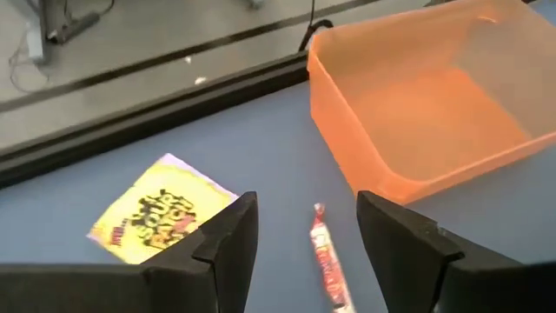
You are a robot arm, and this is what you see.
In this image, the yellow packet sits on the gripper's left.
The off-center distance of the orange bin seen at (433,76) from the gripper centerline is 132 millimeters to the right.
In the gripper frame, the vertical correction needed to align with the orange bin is 38 millimeters up.
